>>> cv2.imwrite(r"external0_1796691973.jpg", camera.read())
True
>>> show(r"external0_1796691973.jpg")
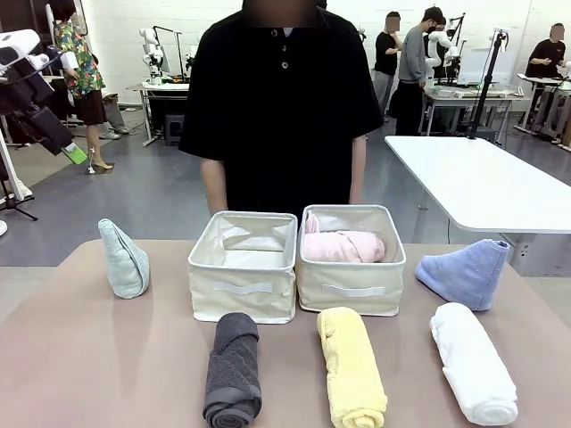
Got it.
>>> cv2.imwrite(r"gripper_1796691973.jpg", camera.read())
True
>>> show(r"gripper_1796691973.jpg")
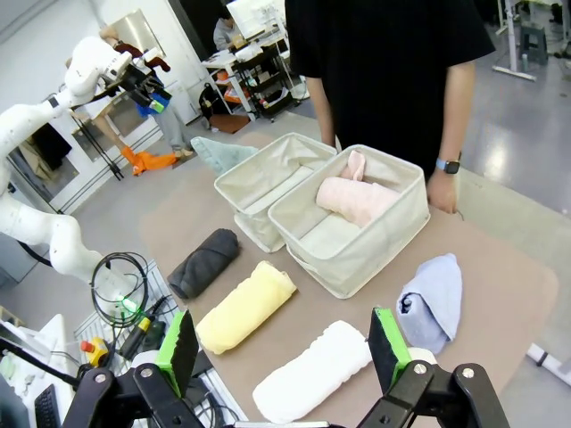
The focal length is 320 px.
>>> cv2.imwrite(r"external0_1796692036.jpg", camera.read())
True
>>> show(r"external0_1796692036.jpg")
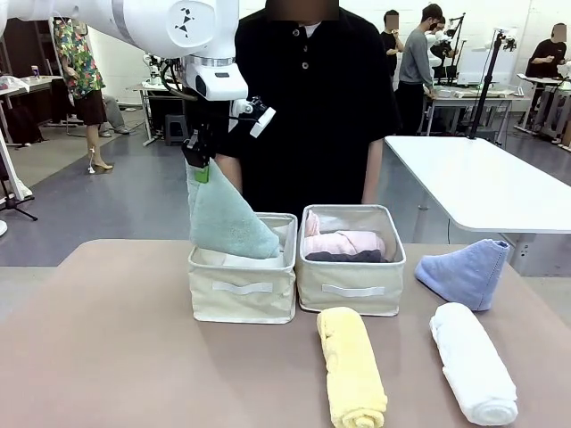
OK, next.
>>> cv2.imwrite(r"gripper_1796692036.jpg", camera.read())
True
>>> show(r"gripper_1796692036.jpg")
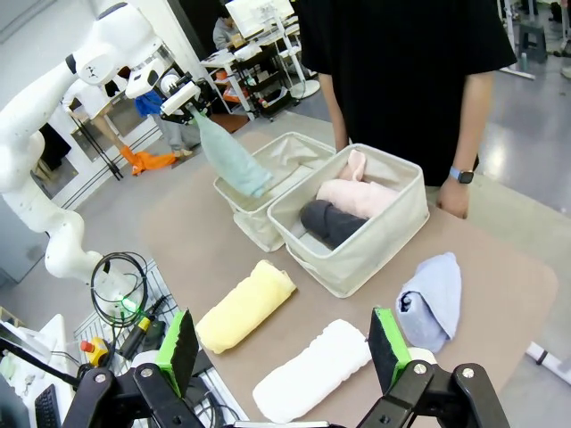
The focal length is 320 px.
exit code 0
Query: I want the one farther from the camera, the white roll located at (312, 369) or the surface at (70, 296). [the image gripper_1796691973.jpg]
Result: the surface at (70, 296)
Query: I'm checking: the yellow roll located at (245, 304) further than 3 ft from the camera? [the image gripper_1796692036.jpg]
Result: no
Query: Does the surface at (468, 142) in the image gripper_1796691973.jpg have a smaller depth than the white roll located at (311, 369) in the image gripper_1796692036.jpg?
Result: no
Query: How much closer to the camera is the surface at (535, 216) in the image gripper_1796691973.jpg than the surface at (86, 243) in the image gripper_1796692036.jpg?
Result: 5.5 ft
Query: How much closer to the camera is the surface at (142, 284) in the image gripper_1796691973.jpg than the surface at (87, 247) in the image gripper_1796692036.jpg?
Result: 6.5 ft
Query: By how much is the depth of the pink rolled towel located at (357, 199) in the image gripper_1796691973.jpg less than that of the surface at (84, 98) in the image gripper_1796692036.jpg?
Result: 8.0 ft
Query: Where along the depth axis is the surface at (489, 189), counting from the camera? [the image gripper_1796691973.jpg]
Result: 5.5 ft
